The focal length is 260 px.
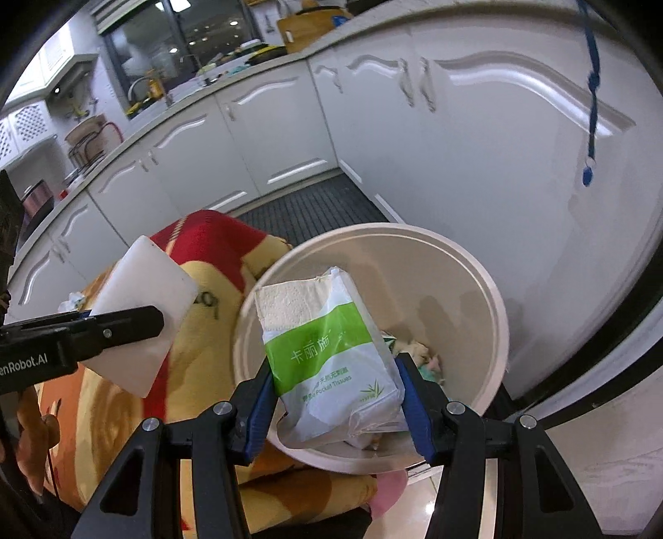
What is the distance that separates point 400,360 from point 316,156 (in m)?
1.390

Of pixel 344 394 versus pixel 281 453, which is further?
pixel 281 453

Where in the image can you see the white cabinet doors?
(477,137)

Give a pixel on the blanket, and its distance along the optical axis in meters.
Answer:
[199,373], 0.167 meters

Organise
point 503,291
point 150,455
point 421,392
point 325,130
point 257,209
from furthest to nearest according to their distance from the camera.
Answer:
point 257,209
point 325,130
point 503,291
point 421,392
point 150,455

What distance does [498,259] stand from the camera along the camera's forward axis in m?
0.375

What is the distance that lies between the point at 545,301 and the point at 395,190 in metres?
0.566

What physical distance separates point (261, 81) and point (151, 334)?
4.215 ft

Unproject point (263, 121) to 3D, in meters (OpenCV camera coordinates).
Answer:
(-0.345, -0.854, 1.017)

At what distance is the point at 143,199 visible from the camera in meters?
1.071

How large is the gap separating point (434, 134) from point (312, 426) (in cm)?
50.2

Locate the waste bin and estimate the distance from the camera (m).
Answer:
[489,290], 0.207 m

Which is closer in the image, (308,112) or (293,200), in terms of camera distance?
(308,112)

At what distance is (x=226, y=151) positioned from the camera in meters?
1.073

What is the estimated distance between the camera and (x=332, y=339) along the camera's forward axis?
0.106 metres

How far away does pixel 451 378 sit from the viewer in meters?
0.350

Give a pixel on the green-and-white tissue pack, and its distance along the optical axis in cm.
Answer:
[327,357], 10.2 cm

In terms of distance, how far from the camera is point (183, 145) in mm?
962

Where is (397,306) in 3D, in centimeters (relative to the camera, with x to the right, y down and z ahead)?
(10.0, 1.8, 38.7)

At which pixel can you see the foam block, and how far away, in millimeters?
(145, 299), 120 millimeters

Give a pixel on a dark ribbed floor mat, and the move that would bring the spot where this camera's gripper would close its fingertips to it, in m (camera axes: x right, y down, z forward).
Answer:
(315, 207), offset (-0.087, -0.457, 1.067)

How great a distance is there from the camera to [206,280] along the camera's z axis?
229 millimetres

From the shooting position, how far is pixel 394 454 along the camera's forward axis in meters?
0.151
